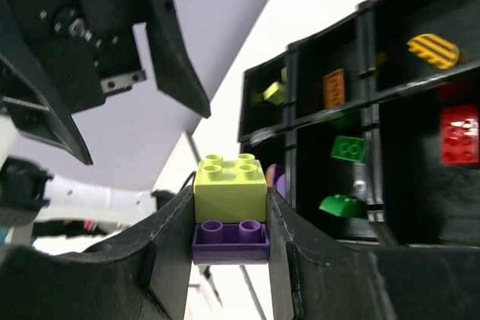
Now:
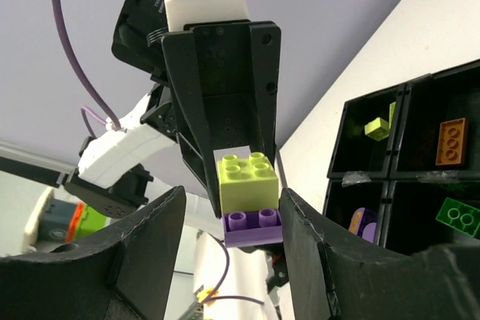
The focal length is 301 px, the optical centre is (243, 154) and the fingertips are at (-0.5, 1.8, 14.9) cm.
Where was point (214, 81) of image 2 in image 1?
[105, 13]
